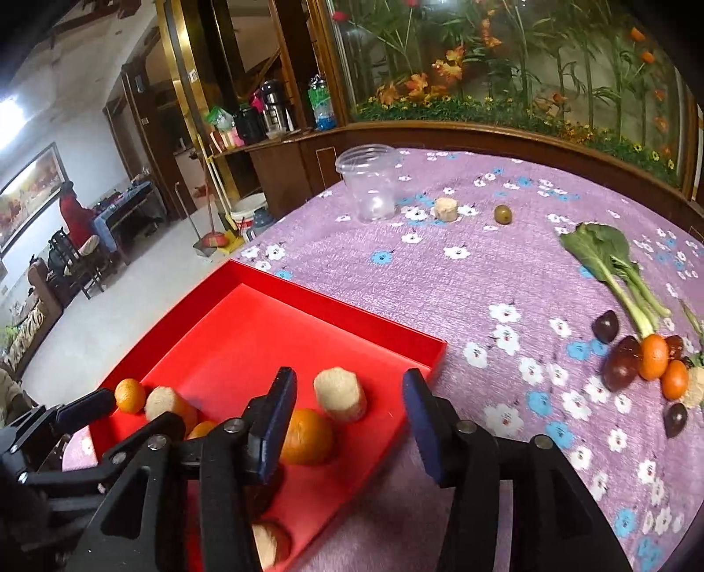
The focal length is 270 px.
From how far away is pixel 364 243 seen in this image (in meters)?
0.299

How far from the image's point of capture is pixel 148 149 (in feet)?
7.464

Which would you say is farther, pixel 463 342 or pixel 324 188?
pixel 324 188

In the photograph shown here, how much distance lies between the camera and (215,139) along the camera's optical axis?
57.97 inches

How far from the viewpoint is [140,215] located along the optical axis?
9.387ft

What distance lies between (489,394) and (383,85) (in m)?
1.395

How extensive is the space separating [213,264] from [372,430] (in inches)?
82.01

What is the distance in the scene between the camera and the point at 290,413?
100 millimetres

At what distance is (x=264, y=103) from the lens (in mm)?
1324

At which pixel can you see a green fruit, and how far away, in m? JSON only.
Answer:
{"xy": [503, 214], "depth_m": 0.278}

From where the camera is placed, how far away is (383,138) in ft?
3.667

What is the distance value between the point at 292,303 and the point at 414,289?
10.9 cm

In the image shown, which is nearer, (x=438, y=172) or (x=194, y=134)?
(x=438, y=172)

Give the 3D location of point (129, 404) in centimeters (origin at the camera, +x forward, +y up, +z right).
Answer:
(16.8, -8.9, -19.4)

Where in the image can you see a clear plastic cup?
(372, 183)

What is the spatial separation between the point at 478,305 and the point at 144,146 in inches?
154.45

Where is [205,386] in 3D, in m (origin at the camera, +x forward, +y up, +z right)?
(0.196, -0.069, -0.120)

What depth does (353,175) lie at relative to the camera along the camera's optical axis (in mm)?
290

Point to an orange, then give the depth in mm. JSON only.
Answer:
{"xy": [306, 436], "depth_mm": 132}

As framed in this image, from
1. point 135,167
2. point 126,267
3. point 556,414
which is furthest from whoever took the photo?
point 135,167
